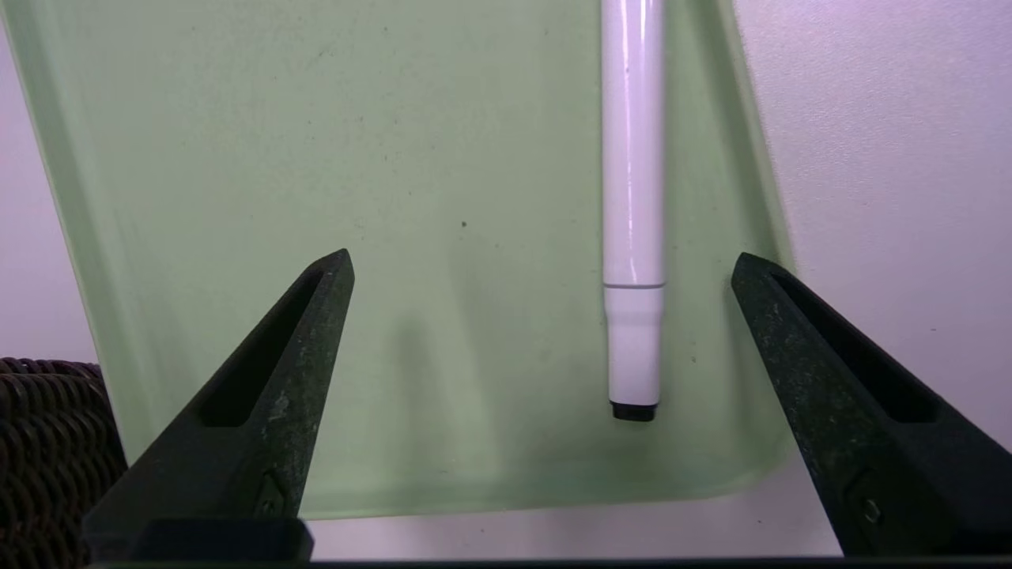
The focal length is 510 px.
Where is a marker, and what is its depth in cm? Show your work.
Pixel: (632, 237)
Edges: (603, 210), (663, 210)
Apparent size = 663 - 603 = 60 px
True size ~ 1.5 cm
Depth = focal length * true size / apparent size = 510 * 1.5 / 60 = 12.8 cm
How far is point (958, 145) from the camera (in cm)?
11.5
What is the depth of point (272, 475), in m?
0.074
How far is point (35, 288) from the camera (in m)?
0.253
